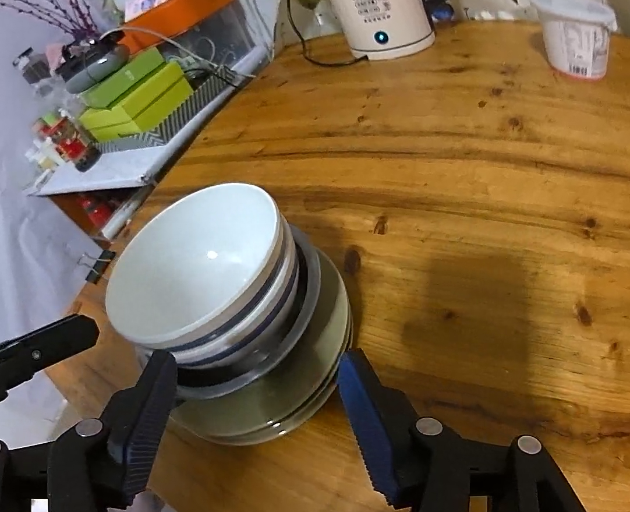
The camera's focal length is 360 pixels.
Prompt: Need the camera-distance difference: the spot at pixel x=423, y=12 minus the spot at pixel x=537, y=398. Report lengths in cm. Roughly is fine.
Response: Depth difference is 27cm.

Prompt: Need the camera-distance difference: the spot at pixel x=207, y=109 minus the spot at pixel x=395, y=442. Report lengths in cm. Roughly is fine.
Response: Depth difference is 54cm.

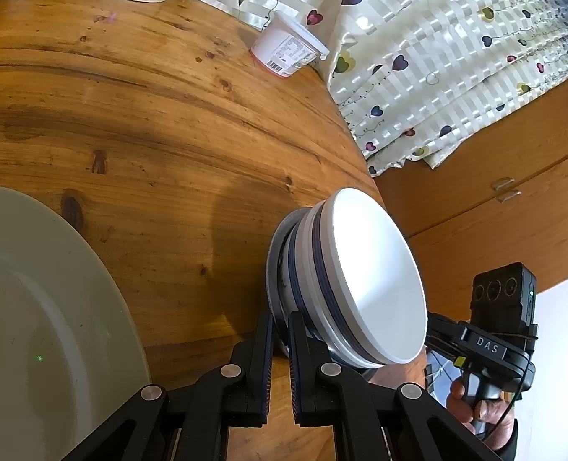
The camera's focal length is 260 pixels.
Prompt: Need the camera-distance difference: the spot at pixel x=280, y=86 minus the spot at pixel x=151, y=336. Report lengths in cm. Roughly is fine.
Response: Depth difference is 25cm.

Prompt: Need the camera-distance difference: the spot at pixel x=158, y=200 minus the spot at pixel x=179, y=408. Report lengths in cm. Roughly is fine.
Response: Depth difference is 9cm.

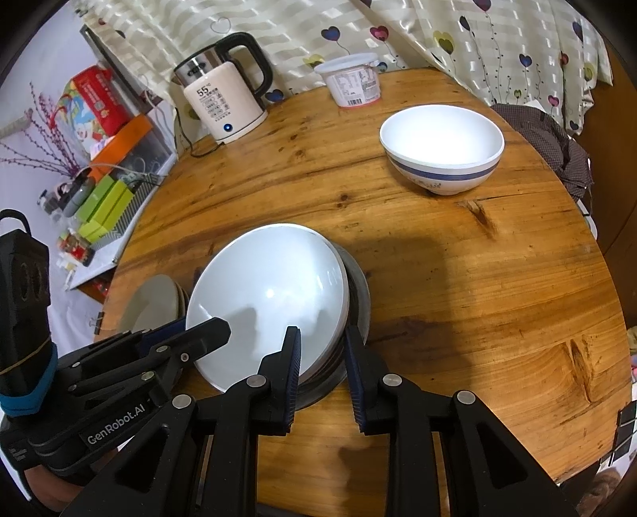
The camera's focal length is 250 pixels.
Prompt: Need the camera-distance difference: the spot at pixel x=281, y=384 minus the spot at pixel x=158, y=446. Report lengths in cm. Roughly is fine.
Response: Depth difference is 3cm.

Prompt: Need the camera-distance difference: the spot at pixel x=382, y=197 minus the spot at pixel x=196, y=350. Report lengths in cm. Roughly is fine.
Response: Depth difference is 11cm.

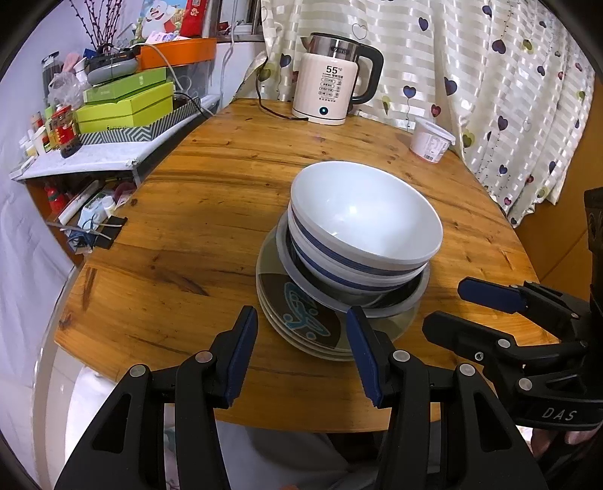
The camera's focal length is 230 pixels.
Prompt: Need the camera-distance difference: the spot at pixel x=459, y=243 minus the spot at pixel x=131, y=267. Report lengths in cm. Roughly is fine.
Response: Depth difference is 11cm.

Prompt: Need the camera-distance difference: the spot at pixel x=431, y=175 minus the spot at pixel x=392, y=259. Report lengths in cm. Roughly is fine.
Response: Depth difference is 32cm.

